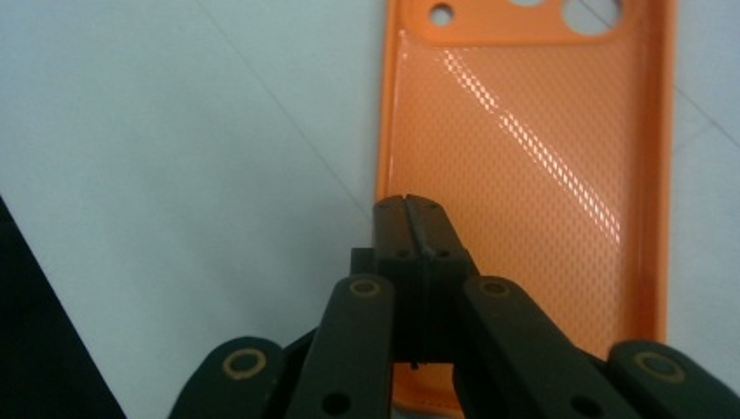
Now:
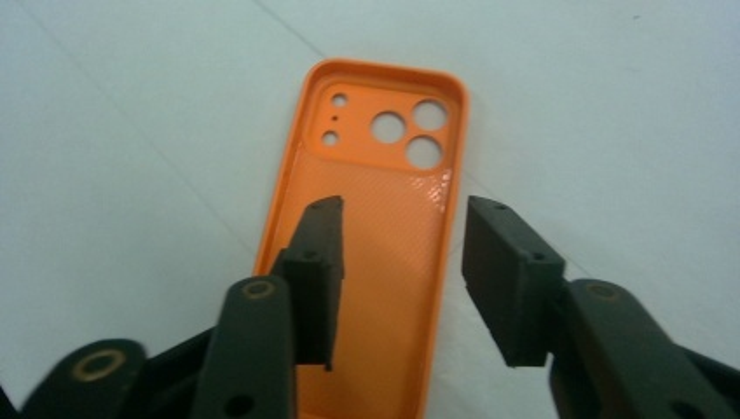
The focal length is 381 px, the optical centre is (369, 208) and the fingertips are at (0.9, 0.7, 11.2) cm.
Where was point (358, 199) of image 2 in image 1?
[501, 96]
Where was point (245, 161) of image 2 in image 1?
[327, 42]
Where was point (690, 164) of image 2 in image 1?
out of view
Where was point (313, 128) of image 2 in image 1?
[414, 3]
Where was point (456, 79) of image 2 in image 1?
out of view
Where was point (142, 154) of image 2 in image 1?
[196, 26]
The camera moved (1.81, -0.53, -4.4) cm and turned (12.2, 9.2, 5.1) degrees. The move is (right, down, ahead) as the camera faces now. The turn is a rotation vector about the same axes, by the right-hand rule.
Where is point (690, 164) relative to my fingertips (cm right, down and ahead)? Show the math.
Match in image 1: out of view, so can't triangulate
Estimated depth ~ 16.8 cm
Right of the camera ~ 14.3 cm
Down from the camera ~ -2.0 cm
From the fingertips = (right, down, depth) - fingertips = (14.3, -2.0, 16.8) - (0.9, 0.7, 11.2) = (13.4, -2.7, 5.6) cm
Between the fingers? no
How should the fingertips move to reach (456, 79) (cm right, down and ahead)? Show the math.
Match in image 1: out of view, so can't triangulate
Estimated depth ~ 17.7 cm
Right of the camera = (x - centre x) * depth / focal length = (456 - 369) * 17.7 / 381 = 4.0 cm
Down from the camera = (y - centre y) * depth / focal length = (79 - 208) * 17.7 / 381 = -6.0 cm
From the fingertips = (right, down, depth) - fingertips = (4.0, -6.0, 17.7) - (0.9, 0.7, 11.2) = (3.1, -6.7, 6.5) cm
Between the fingers? no
